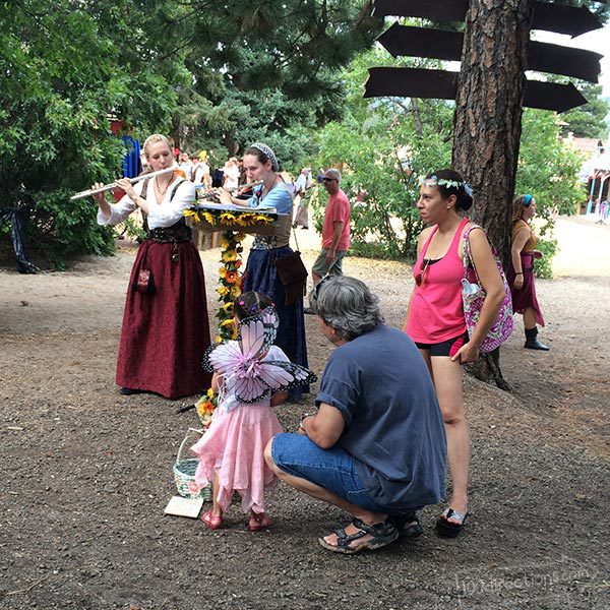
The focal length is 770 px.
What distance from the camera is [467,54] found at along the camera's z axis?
6.23 meters

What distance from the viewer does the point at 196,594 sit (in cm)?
303

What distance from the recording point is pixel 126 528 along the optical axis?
3.60 m

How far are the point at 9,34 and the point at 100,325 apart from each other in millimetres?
3080

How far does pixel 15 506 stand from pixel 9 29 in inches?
194

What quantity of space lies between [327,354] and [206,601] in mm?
4459

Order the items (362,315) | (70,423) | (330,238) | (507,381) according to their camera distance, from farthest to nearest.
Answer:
1. (330,238)
2. (507,381)
3. (70,423)
4. (362,315)

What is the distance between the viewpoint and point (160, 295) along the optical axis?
559cm

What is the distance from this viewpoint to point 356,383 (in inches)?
121

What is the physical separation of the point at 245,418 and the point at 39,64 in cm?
605

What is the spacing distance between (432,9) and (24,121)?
25.8ft

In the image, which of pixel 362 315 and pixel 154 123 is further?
pixel 154 123

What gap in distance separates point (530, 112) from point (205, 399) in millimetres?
12783

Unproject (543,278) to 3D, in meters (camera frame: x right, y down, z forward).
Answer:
(4.92, -0.56, 15.91)

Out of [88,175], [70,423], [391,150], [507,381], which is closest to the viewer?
[70,423]

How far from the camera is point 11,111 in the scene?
12.1 meters

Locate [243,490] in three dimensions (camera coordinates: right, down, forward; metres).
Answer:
(-0.28, 0.85, 3.52)

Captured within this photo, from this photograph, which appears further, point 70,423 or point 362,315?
point 70,423

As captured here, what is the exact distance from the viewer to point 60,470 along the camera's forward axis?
4293 mm

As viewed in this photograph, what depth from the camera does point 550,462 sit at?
489cm

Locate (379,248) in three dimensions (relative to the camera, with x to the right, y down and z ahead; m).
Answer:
(1.63, -1.23, 16.77)

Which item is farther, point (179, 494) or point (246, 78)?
point (246, 78)

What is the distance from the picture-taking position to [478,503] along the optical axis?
4.08 metres
